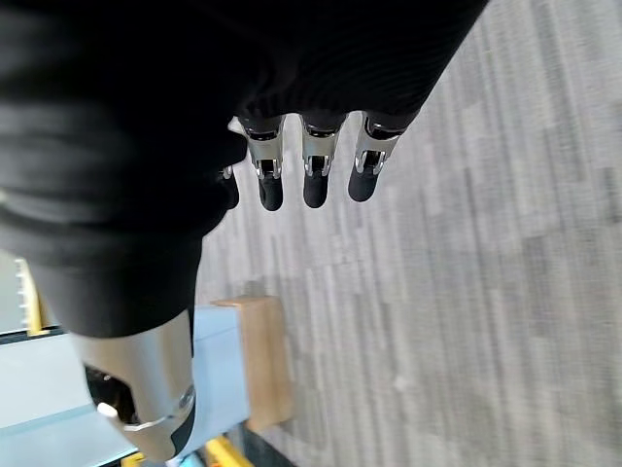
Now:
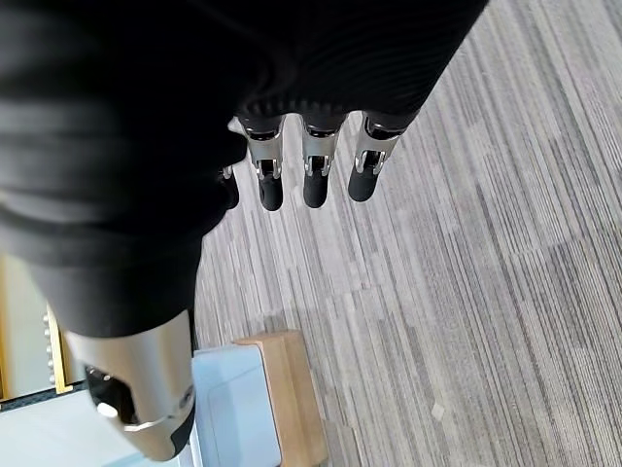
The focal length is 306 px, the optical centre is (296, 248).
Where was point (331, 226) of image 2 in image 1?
hidden
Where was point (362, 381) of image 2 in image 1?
[333, 350]
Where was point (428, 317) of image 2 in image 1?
[401, 295]
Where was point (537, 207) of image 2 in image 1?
[521, 198]
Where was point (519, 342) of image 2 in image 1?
[484, 327]
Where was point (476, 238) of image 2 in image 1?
[458, 223]
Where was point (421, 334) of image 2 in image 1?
[393, 311]
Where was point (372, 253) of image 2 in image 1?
[357, 228]
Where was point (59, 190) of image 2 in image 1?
on the gripper
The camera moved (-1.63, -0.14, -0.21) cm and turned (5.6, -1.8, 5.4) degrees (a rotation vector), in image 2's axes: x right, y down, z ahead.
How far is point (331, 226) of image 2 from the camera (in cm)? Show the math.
In image 1: hidden, so can't triangulate
Depth by eye: about 84.5 cm
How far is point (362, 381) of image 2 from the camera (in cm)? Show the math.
In image 1: (333, 350)
Lens distortion: small
Corrected for the turn = (333, 350) rotated by (-5.6, 1.8, -5.4) degrees = (356, 380)
Shift in x = 356 - 362 = -6 px, too small to triangulate
Depth by eye: about 83.3 cm
